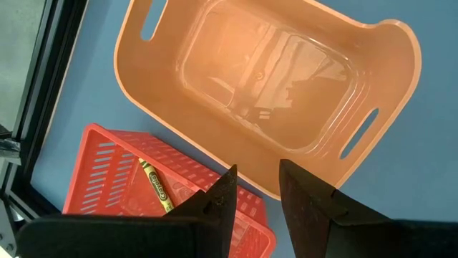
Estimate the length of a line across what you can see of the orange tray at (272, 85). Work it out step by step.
Actual span ≈ 14.9 cm
Edges: (130, 98), (408, 98)
Span in the image = 408 - 130 = 278 px
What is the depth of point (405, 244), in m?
0.04
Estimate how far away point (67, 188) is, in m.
0.27
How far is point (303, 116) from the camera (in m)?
0.17
